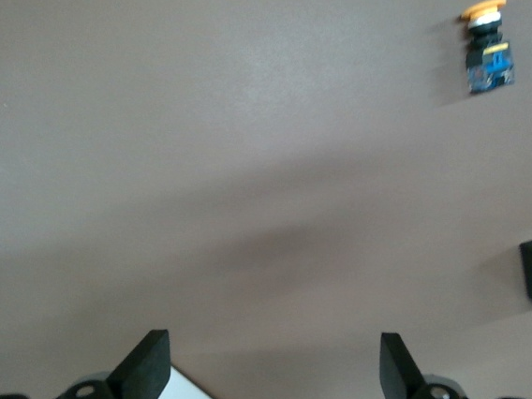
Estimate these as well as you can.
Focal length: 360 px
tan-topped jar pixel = not in the image
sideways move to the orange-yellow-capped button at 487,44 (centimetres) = right by 19
